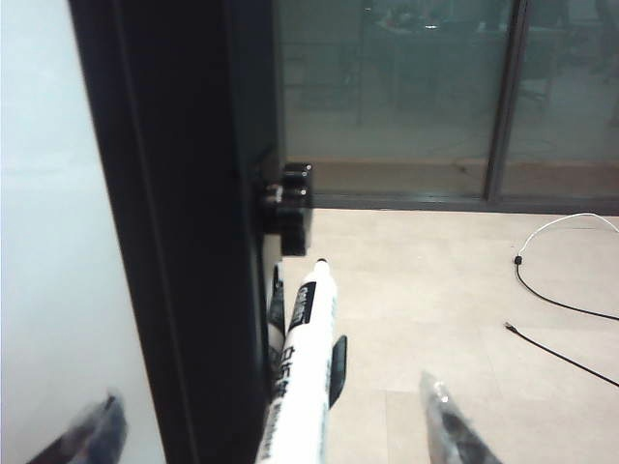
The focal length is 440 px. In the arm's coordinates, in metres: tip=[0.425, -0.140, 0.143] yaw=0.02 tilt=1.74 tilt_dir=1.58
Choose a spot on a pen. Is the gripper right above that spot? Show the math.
Pen: at (300, 371)
Going straight down, the gripper lands at: (275, 434)
Gap right in the picture ≈ 0.005 m
Gap up in the picture ≈ 0.021 m
Picture right, in the arm's axes = (cos(yaw), sin(yaw)) = (cos(0.02), sin(0.02)) = (1.000, 0.020)
Picture up, in the arm's axes = (-sin(yaw), cos(yaw)) = (-0.020, 1.000)
Move = gap right × picture right + gap up × picture up = 0.005 × (1.000, 0.020) + 0.021 × (-0.020, 1.000) = (0.005, 0.021) m
Goal = tip + move = (0.425, -0.140) + (0.005, 0.021) = (0.430, -0.119) m
Length of the move = √(0.005² + 0.021²) = 0.022 m
Lined up (within 0.02 m)? 0.022 ≥ 0.02, so no
